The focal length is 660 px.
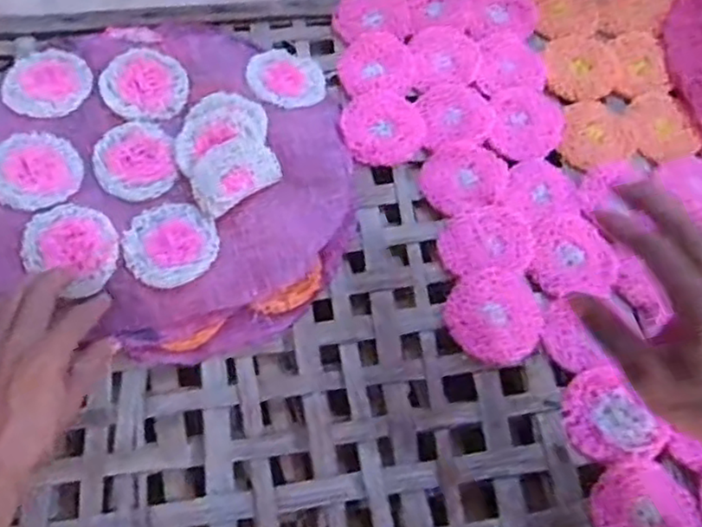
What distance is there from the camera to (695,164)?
2.118 ft

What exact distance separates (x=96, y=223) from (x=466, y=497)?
0.367 m

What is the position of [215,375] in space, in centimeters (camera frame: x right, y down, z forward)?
(-10.9, 9.0, 52.8)

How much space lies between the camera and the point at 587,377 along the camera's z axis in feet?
1.737

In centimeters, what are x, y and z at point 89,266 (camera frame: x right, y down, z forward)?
(-21.6, 0.3, 53.5)

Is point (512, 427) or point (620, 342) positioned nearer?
point (620, 342)

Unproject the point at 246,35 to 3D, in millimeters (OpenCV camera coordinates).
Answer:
(-107, -232, 672)

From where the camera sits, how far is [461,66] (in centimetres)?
66.5

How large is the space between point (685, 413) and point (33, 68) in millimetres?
604

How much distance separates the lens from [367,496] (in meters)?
0.489

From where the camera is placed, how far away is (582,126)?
2.130 ft

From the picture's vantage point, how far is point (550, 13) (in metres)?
0.704

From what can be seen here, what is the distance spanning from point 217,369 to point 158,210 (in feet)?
0.478

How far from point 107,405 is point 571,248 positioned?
0.407 m

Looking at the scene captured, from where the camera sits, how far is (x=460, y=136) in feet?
2.081

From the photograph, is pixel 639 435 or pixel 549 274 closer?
pixel 639 435

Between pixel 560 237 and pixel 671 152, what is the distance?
0.549ft

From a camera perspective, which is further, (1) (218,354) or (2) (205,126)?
(2) (205,126)

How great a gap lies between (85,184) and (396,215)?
0.277 meters

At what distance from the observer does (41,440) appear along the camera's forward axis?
0.448 m

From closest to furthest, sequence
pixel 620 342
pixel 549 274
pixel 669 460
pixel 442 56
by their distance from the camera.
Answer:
pixel 620 342 < pixel 669 460 < pixel 549 274 < pixel 442 56

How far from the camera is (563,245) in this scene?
1.912ft

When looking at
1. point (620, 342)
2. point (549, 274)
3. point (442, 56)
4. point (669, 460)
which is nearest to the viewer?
point (620, 342)
